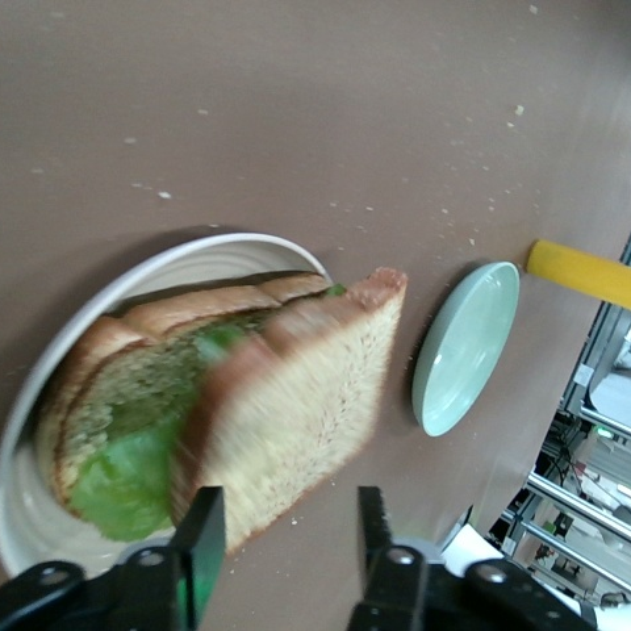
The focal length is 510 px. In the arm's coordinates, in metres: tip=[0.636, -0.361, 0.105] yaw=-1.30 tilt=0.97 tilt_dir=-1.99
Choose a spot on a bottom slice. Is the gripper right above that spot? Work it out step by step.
Bottom slice: at (115, 375)
Going straight down, the gripper lands at: (157, 405)
Offset right in the image ≈ -0.009 m
Offset up in the image ≈ 0.018 m
Image right, in the arm's axes = (cos(yaw), sin(yaw)) = (cos(-1.30), sin(-1.30)) = (0.267, -0.964)
Image up, in the arm's axes = (-sin(yaw), cos(yaw)) = (0.964, 0.267)
Move = offset right · image right + offset up · image up = -0.009 · (0.267, -0.964) + 0.018 · (0.964, 0.267) = (0.015, 0.013) m
Target = tip + move = (0.636, -0.361) + (0.015, 0.013) = (0.651, -0.348) m
Distance to move = √(0.015² + 0.013²) = 0.01985 m
Lined up (within 0.02 m)? 0.01985 < 0.02, so yes
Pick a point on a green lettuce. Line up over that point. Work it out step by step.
Green lettuce: at (122, 473)
Going straight down, the gripper lands at: (157, 405)
Offset right in the image ≈ -0.022 m
Offset up in the image ≈ -0.023 m
Image right, in the arm's axes = (cos(yaw), sin(yaw)) = (cos(-1.30), sin(-1.30)) = (0.267, -0.964)
Image up, in the arm's axes = (-sin(yaw), cos(yaw)) = (0.964, 0.267)
Move = offset right · image right + offset up · image up = -0.022 · (0.267, -0.964) + (-0.023) · (0.964, 0.267) = (-0.028, 0.015) m
Target = tip + move = (0.636, -0.361) + (-0.028, 0.015) = (0.608, -0.346) m
Distance to move = √((-0.028)² + 0.015²) = 0.032 m
Lined up to begin with (within 0.02 m)? 0.032 ≥ 0.02, so no
